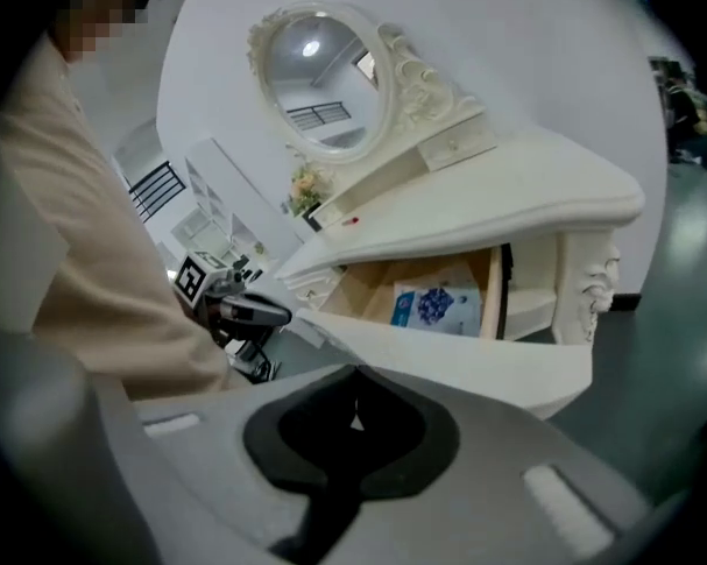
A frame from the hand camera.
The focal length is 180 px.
point (440, 198) camera depth (centimeters): 24
point (381, 276) camera depth (centimeters): 45
point (438, 274) camera depth (centimeters): 32
